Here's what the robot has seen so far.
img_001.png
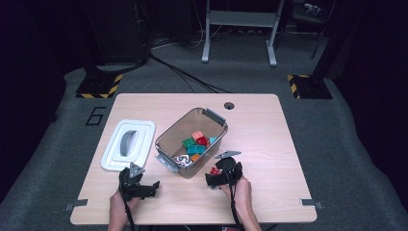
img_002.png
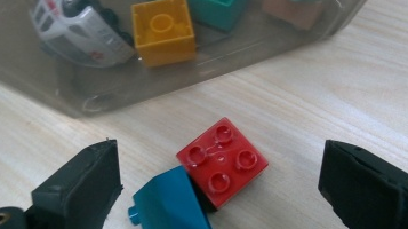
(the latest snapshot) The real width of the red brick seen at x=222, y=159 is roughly 1.2 in.
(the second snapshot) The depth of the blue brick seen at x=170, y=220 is 3.8 in.
